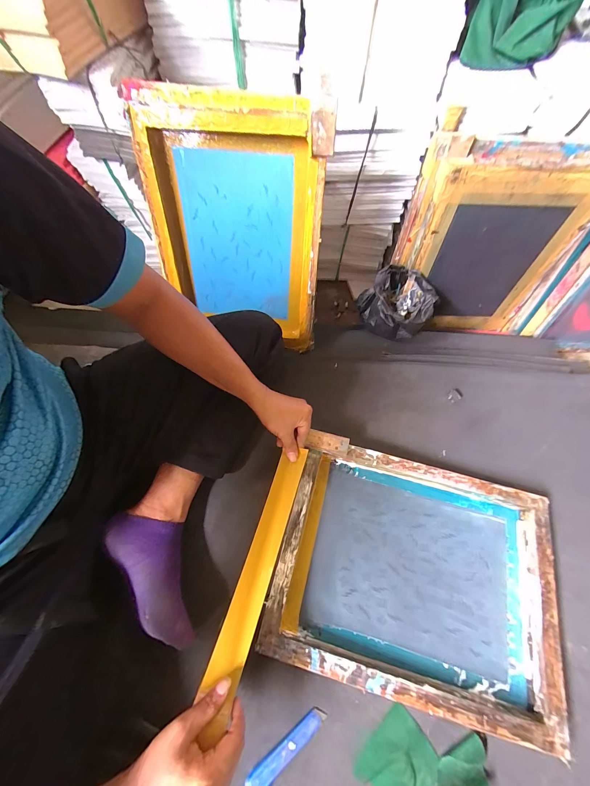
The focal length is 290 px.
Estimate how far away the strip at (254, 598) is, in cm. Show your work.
Opposite edges: (287, 459), (201, 748)
True span ≈ 47.5 cm
Apparent span = √((287 - 201)² + (748 - 459)²) = 302 px
Depth = focal length × true span / apparent span = 290 × 47.5 / 302 = 45.6 cm
